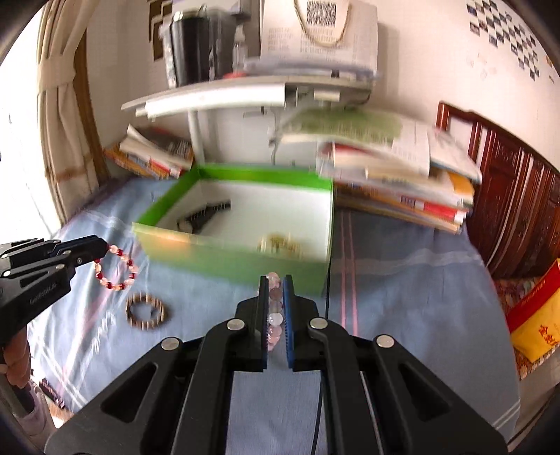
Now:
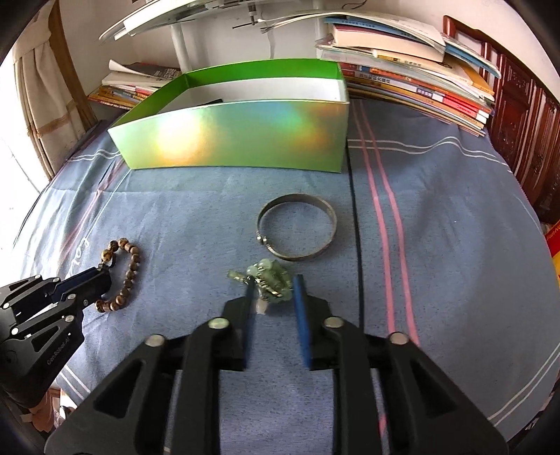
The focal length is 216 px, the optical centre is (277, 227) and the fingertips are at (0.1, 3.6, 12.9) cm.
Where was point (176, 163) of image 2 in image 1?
[192, 269]
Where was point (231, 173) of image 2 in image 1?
[237, 287]
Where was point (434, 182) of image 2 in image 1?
[394, 305]
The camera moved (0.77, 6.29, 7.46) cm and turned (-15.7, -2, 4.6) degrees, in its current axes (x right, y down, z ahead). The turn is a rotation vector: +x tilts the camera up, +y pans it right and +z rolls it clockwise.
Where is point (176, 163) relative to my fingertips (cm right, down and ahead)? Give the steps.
Same point in image 1: (192, 269)
Lens distortion: too large to triangulate
Depth ≈ 22.3 cm
Right of the camera ≈ -11.6 cm
Down from the camera ≈ -7.3 cm
From the fingertips = (right, down, depth) − fingertips = (-11.6, -7.3, 22.3) − (0.1, 3.6, 12.9) = (-11.7, -10.9, 9.4) cm
If I closed now, would that point be between the fingertips? no
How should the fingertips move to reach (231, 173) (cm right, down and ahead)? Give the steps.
Same point in image 1: (237, 287)
Lens distortion: too large to triangulate
Depth ≈ 21.1 cm
Right of the camera ≈ -4.6 cm
Down from the camera ≈ -5.5 cm
From the fingertips = (right, down, depth) − fingertips = (-4.6, -5.5, 21.1) − (0.1, 3.6, 12.9) = (-4.7, -9.1, 8.2) cm
If I closed now, would that point be between the fingertips? no
